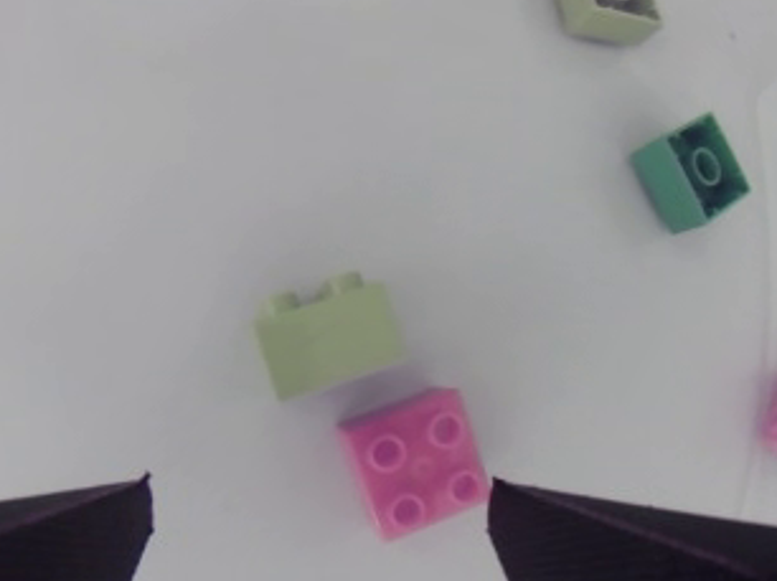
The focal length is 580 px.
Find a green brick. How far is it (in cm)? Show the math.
Pixel: (331, 336)
Edges: (262, 354), (393, 312)
Apparent size = √((393 − 262)² + (354 − 312)²) = 138 px
Real size ≈ 3.1 cm
Distance = focal length × real size ÷ apparent size = 580 × 3.1 ÷ 138 = 13.0 cm
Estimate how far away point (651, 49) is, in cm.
17.8
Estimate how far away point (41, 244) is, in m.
0.15
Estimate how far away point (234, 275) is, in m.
0.16
